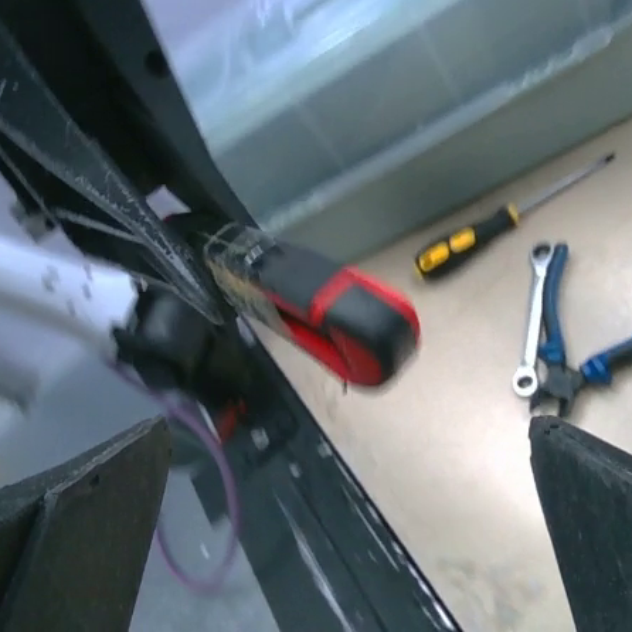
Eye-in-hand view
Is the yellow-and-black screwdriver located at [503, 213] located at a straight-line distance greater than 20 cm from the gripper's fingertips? Yes
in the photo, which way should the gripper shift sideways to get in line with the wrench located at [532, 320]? Right
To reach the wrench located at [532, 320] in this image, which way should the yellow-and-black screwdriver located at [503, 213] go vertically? Down
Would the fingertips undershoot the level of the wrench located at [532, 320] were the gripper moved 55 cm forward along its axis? No
